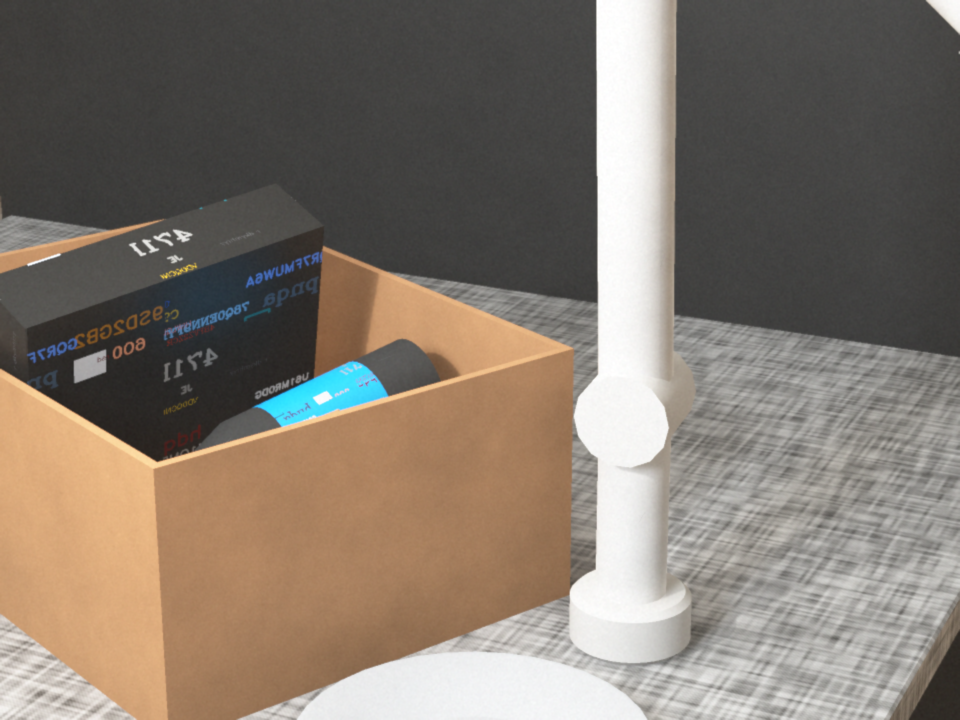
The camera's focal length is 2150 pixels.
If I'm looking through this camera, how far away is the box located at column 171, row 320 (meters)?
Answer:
1.3 metres
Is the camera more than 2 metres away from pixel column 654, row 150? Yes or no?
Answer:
no
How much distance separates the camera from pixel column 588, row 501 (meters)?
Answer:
1.5 metres
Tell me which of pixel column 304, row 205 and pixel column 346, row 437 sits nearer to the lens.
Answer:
pixel column 346, row 437
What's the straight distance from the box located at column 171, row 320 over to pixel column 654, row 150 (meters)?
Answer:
0.3 metres
